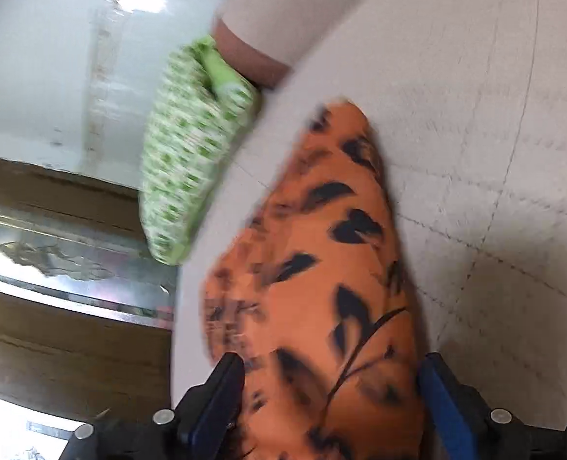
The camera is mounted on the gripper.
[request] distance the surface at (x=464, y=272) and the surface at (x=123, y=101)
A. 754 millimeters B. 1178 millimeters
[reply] B
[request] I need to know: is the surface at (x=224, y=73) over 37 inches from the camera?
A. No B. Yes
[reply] A
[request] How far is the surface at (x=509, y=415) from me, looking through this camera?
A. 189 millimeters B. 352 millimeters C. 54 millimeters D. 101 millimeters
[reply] C
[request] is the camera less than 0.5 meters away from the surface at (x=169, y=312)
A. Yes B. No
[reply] B
